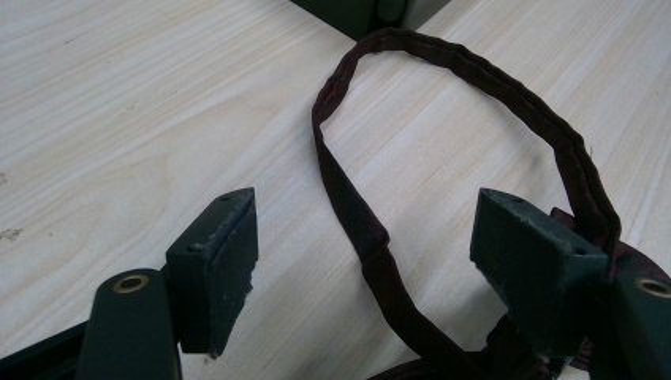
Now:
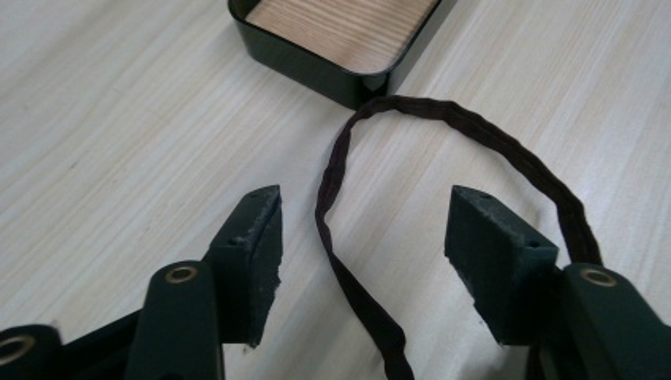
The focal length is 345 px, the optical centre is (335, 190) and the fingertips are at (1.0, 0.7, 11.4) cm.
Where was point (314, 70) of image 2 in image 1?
[333, 6]
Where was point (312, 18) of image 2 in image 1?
out of view
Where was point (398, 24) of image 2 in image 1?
out of view
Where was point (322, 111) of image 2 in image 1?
[333, 41]
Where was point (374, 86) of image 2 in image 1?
[389, 17]
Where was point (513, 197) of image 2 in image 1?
[510, 142]
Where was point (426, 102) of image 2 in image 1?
[436, 42]
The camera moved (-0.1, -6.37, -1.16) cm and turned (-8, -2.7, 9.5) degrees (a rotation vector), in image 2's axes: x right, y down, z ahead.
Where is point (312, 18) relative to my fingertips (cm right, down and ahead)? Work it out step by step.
Same point in image 1: out of view, so can't triangulate
Estimated depth ≈ 19.8 cm
Right of the camera = (x - centre x) · depth / focal length = (312 - 335) · 19.8 / 345 = -1.3 cm
Down from the camera = (y - centre y) · depth / focal length = (18 - 190) · 19.8 / 345 = -9.9 cm
From the fingertips = (right, down, depth) - fingertips = (-1.3, -9.9, 19.8) - (1.0, 0.7, 11.4) = (-2.3, -10.6, 8.4) cm
Between the fingers? no
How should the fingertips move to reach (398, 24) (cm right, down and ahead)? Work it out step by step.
Same point in image 1: out of view, so can't triangulate
Estimated depth ≈ 19.4 cm
Right of the camera = (x - centre x) · depth / focal length = (398 - 335) · 19.4 / 345 = 3.5 cm
Down from the camera = (y - centre y) · depth / focal length = (24 - 190) · 19.4 / 345 = -9.3 cm
From the fingertips = (right, down, depth) - fingertips = (3.5, -9.3, 19.4) - (1.0, 0.7, 11.4) = (2.5, -10.0, 8.0) cm
Between the fingers? no
